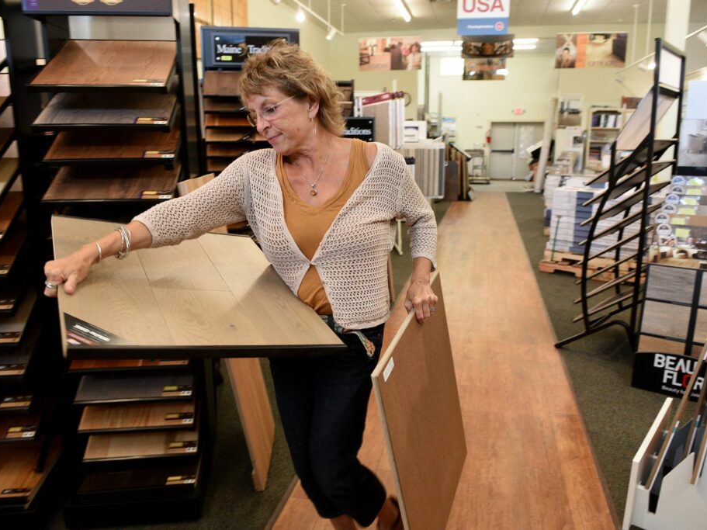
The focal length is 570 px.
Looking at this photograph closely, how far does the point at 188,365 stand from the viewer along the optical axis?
2266 millimetres

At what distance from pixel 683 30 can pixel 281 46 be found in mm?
5966

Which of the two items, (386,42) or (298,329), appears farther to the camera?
(386,42)

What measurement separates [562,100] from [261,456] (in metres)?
13.9

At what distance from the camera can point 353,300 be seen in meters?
1.57

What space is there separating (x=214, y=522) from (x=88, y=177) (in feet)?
4.60

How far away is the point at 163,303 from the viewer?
133 centimetres

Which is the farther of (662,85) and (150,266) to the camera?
(662,85)

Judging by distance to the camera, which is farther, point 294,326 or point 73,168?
point 73,168

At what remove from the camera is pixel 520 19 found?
14.5 metres

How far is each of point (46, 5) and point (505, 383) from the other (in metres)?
2.92

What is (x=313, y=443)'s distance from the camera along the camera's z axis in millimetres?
1615

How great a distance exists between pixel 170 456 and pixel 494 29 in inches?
330

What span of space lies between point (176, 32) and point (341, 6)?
12.0 meters

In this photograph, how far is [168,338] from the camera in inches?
45.2

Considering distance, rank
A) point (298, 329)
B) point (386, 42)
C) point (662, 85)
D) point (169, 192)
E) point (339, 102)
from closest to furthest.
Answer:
1. point (298, 329)
2. point (339, 102)
3. point (169, 192)
4. point (662, 85)
5. point (386, 42)

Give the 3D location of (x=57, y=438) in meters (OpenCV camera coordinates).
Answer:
(-1.27, 0.74, 2.48)

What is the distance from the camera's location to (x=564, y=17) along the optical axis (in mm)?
14170

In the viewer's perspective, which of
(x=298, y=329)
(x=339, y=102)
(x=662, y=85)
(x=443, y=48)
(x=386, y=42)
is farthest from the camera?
(x=443, y=48)

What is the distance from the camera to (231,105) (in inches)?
184

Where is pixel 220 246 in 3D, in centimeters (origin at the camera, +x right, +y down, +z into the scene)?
(-44, -6, 190)

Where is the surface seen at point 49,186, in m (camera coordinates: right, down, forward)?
(-1.14, -0.29, 2.16)

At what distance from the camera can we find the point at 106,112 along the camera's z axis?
2.08 meters
